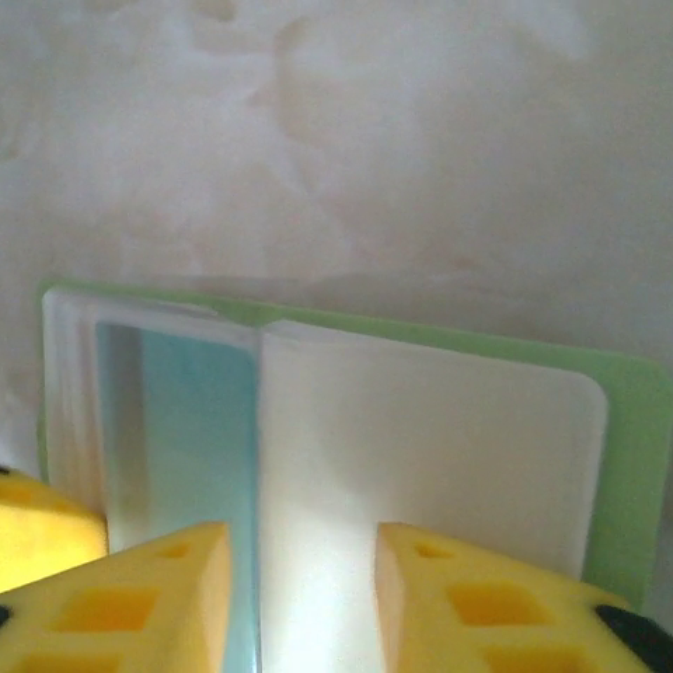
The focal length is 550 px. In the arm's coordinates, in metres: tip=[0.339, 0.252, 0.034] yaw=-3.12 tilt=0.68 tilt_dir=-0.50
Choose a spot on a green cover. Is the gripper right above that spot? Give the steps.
Green cover: pixel (641, 393)
Spot straight below the gripper: (349, 517)
Error right in the picture ≈ 0.046 m
Error up in the picture ≈ 0.029 m
Picture right, in the arm's axes = (cos(yaw), sin(yaw)) = (cos(-3.12), sin(-3.12)) = (-1.000, -0.022)
Picture up, in the arm's axes = (-sin(yaw), cos(yaw)) = (0.022, -1.000)
Move = error right × picture right + error up × picture up = 0.046 × (-1.000, -0.022) + 0.029 × (0.022, -1.000) = (-0.045, -0.030) m
New position = tip + move = (0.339, 0.252) + (-0.045, -0.030) = (0.294, 0.222) m
Distance to move = √((-0.045)² + (-0.030)²) = 0.054 m
Lined up (within 0.02 m)? 0.054 ≥ 0.02, so no
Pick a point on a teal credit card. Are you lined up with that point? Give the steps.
Teal credit card: pixel (177, 393)
Spot straight below the gripper: (349, 517)
Error right in the picture ≈ -0.045 m
Error up in the picture ≈ 0.019 m
Picture right, in the arm's axes = (cos(yaw), sin(yaw)) = (cos(-3.12), sin(-3.12)) = (-1.000, -0.022)
Picture up, in the arm's axes = (-sin(yaw), cos(yaw)) = (0.022, -1.000)
Move = error right × picture right + error up × picture up = -0.045 × (-1.000, -0.022) + 0.019 × (0.022, -1.000) = (0.045, -0.018) m
New position = tip + move = (0.339, 0.252) + (0.045, -0.018) = (0.384, 0.234) m
Distance to move = √(0.045² + (-0.018)²) = 0.048 m
Lined up (within 0.02 m)? 0.048 ≥ 0.02, so no
